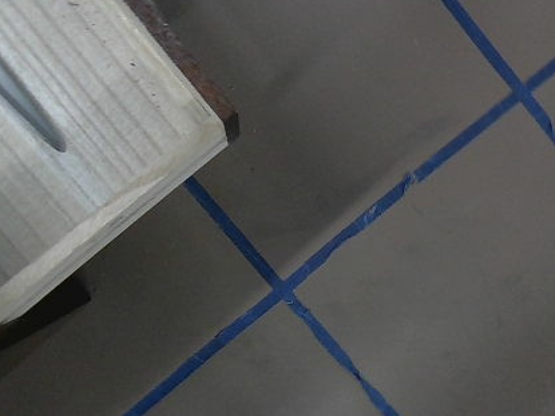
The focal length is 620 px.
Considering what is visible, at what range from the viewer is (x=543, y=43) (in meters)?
0.471

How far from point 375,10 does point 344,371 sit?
278 mm

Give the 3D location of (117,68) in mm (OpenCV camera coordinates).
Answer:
(-89, -77, 357)

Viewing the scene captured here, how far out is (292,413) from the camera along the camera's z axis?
48.3 cm

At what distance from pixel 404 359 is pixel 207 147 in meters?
0.258

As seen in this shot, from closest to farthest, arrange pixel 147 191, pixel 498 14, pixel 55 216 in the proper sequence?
pixel 147 191 → pixel 55 216 → pixel 498 14

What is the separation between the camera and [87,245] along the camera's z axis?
31.8 cm

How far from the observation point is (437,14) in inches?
18.58

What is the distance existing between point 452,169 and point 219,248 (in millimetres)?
189

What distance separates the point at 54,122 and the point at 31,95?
0.019 metres

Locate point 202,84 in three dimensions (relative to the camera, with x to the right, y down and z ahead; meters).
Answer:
(-0.034, -0.057, 0.294)

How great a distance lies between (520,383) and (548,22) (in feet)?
0.925

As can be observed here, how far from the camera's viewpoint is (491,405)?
0.481m

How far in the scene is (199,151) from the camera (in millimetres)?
319

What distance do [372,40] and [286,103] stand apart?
0.263 ft

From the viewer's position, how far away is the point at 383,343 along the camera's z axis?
48.1 centimetres

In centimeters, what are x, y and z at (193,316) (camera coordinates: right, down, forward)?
(-6.5, 8.4, 48.2)

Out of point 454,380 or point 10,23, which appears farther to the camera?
point 454,380

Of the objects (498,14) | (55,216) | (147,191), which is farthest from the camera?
(498,14)

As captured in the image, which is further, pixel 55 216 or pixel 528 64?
pixel 528 64

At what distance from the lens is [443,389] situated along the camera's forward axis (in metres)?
0.481

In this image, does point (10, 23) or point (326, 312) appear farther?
point (326, 312)

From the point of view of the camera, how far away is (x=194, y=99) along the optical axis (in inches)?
12.41
